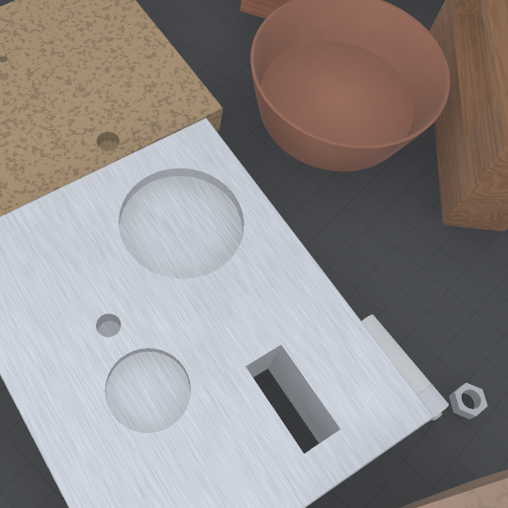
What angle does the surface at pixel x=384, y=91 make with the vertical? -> about 90 degrees
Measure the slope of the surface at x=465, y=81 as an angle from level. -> about 0 degrees
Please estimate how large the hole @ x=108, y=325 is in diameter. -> about 10 mm
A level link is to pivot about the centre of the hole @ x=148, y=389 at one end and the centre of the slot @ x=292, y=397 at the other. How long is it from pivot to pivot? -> about 56 mm
